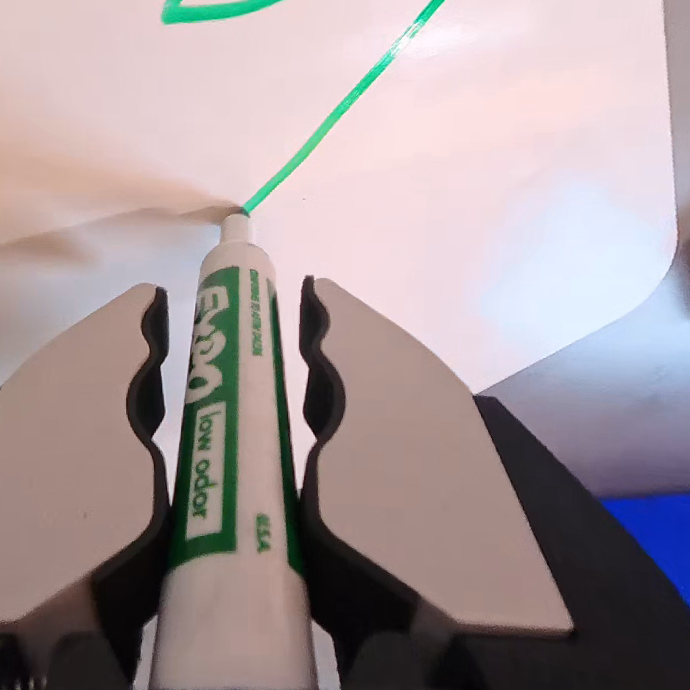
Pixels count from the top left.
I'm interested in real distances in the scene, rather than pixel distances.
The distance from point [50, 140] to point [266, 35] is 5.6 cm.
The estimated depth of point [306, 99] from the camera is 14.6 cm.
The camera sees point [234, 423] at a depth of 8.5 cm.
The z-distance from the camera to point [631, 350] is 23.6 cm.
